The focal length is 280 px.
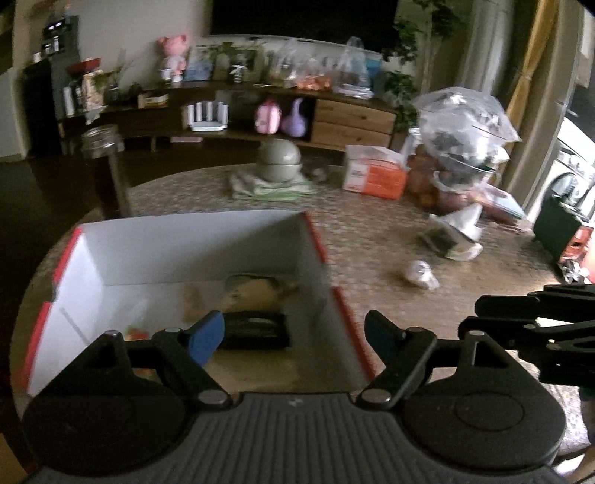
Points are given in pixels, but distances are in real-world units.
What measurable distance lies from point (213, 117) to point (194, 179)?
1404mm

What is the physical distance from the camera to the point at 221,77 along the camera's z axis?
5.209ft

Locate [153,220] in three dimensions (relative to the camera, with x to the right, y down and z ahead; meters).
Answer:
(-0.156, -0.030, 0.278)

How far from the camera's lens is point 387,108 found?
1.525m

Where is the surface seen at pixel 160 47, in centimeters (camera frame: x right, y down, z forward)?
(-97.2, -144.6, 145.6)

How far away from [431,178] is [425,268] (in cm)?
26.7

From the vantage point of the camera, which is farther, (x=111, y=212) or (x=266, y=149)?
(x=266, y=149)

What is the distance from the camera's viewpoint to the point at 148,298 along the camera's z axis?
1.040ft

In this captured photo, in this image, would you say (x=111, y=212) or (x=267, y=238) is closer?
(x=267, y=238)

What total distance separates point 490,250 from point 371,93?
1.450m

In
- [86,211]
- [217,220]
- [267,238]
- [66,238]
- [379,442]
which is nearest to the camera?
[379,442]

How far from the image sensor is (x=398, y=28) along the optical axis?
115.8 cm

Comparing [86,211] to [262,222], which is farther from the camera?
[86,211]

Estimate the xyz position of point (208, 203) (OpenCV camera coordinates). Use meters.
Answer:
(-0.159, -0.081, 0.491)

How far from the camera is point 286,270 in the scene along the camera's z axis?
14.45 inches

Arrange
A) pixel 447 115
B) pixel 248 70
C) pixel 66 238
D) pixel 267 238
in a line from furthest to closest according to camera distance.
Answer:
pixel 248 70, pixel 447 115, pixel 66 238, pixel 267 238

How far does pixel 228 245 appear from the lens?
32.2 cm

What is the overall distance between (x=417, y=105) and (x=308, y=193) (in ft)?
1.010

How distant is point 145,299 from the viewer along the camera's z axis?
1.032 feet

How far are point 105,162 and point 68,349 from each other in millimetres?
265

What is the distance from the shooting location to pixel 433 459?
3.6cm

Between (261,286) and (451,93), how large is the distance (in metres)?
0.529

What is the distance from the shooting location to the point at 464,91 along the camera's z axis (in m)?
0.425
